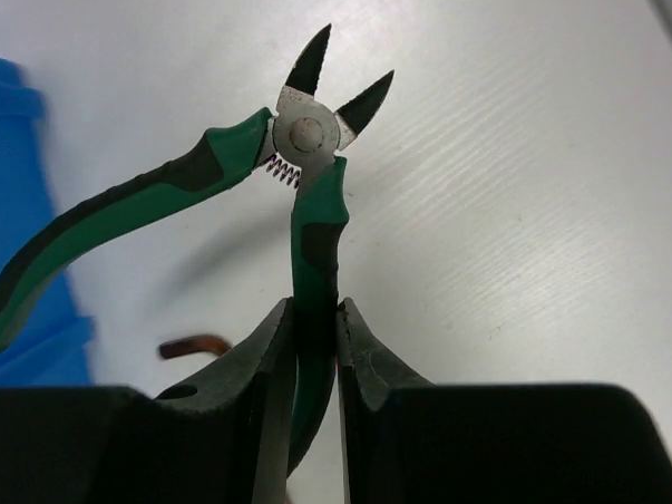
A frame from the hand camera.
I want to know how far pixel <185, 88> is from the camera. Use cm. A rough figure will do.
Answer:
24
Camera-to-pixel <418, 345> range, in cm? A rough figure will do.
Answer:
27
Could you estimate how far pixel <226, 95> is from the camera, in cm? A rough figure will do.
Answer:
24
